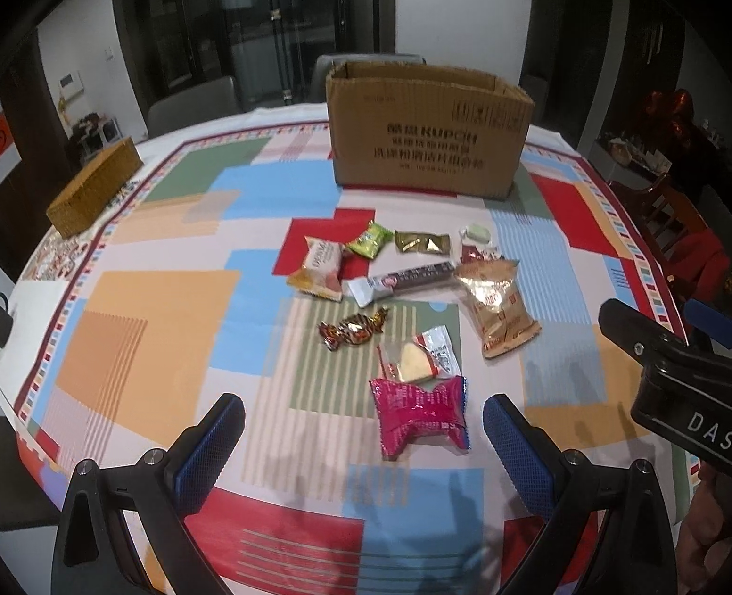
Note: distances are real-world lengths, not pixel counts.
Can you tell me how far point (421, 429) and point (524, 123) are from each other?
325 millimetres

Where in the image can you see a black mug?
[0, 318]

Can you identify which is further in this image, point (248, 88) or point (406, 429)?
point (248, 88)

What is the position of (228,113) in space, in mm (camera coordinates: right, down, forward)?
(-414, -566, 681)

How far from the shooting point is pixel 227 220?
0.337 meters

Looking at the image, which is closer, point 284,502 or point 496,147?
point 284,502

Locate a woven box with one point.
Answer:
(94, 186)

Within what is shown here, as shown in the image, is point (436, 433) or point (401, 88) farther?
point (401, 88)

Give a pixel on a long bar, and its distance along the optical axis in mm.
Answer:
(400, 283), 252 mm

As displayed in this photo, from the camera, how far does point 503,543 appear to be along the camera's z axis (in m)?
0.135

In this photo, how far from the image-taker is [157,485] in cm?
4.9

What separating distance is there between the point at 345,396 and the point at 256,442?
7.9 cm

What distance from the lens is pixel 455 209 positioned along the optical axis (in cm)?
33.7

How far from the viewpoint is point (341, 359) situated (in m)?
0.229

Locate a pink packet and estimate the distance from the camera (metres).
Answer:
[420,416], 0.171 metres

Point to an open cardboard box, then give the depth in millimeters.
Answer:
(426, 135), 287 millimeters

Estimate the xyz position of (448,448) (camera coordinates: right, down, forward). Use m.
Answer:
(0.061, 0.109, 0.185)

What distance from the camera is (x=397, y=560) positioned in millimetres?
135

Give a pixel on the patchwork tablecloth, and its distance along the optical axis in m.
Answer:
[155, 323], 0.250 m

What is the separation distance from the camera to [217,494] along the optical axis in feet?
0.529

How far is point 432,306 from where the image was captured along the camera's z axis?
0.256m

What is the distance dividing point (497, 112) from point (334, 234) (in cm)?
23.0

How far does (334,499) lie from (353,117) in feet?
1.176
